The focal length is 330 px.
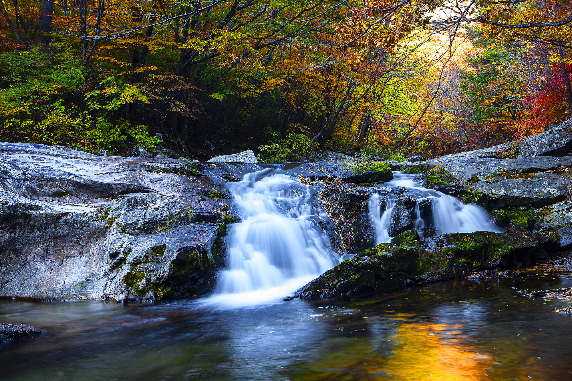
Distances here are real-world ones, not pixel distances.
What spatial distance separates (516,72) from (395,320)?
14.8 m

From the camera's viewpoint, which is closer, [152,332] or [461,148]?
[152,332]

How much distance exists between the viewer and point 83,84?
1327cm

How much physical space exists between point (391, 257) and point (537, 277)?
8.86 feet

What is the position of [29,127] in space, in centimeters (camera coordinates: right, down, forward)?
(-941, -233, 1207)

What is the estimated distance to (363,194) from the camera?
872 centimetres

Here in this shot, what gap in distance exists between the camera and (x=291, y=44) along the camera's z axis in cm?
585

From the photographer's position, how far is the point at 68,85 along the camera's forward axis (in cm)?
1251

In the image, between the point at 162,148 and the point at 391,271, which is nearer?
the point at 391,271

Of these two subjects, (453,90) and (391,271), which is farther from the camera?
(453,90)

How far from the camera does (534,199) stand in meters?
8.74

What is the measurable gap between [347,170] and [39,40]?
17096mm

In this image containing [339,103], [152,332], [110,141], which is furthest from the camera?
[339,103]

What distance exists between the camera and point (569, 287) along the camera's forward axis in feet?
17.1

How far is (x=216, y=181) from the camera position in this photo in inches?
381

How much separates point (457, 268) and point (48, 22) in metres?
18.1

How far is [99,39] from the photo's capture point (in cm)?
1401

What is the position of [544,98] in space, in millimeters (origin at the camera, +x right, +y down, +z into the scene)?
(9643, -3437, 12266)

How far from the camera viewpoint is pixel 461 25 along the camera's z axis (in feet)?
30.8

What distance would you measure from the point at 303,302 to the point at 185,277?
215 centimetres

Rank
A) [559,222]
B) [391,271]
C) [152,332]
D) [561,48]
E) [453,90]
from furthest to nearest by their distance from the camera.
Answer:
[453,90], [561,48], [559,222], [391,271], [152,332]

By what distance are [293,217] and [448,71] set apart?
68.3 feet

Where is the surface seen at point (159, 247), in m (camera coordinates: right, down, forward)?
(-2.30, 1.04, 5.96)
